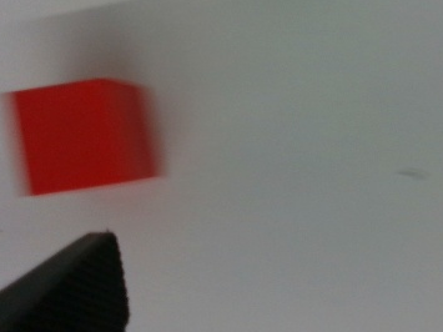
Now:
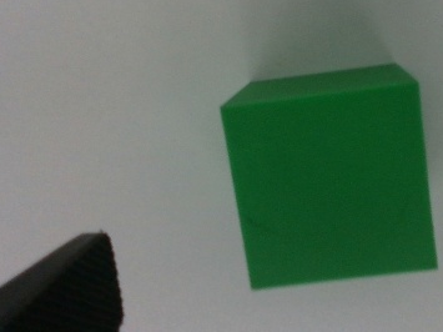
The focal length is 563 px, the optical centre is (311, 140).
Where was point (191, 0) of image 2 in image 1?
out of view
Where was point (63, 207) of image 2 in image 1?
out of view
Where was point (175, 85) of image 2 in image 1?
out of view
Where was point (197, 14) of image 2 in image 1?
out of view
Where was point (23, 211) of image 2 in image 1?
out of view
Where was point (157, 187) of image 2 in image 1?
out of view
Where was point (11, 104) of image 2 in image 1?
out of view
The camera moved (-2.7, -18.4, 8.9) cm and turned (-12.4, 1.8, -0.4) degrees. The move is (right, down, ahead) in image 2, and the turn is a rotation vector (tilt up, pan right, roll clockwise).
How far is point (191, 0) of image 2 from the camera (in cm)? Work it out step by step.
Same point in image 1: out of view, so can't triangulate
Estimated depth: about 17.9 cm
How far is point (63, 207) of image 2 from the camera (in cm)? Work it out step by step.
Same point in image 1: out of view, so can't triangulate
Estimated depth: about 19.3 cm
